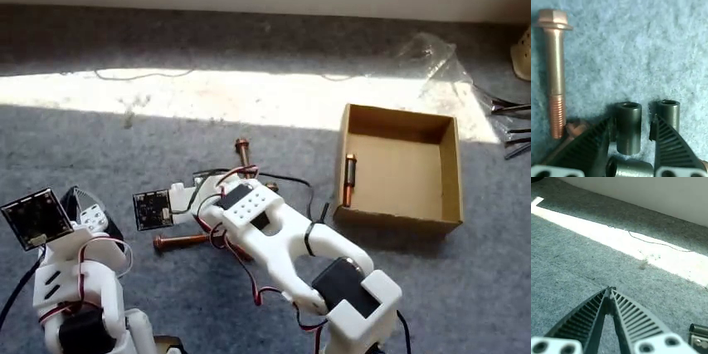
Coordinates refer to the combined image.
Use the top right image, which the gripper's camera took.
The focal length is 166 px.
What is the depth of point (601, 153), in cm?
9.6
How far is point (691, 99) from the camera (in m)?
0.15
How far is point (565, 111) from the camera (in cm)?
10.9
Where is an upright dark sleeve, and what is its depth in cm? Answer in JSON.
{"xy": [628, 127], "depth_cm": 10.9}
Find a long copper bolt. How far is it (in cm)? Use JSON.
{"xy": [556, 73], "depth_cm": 9.5}
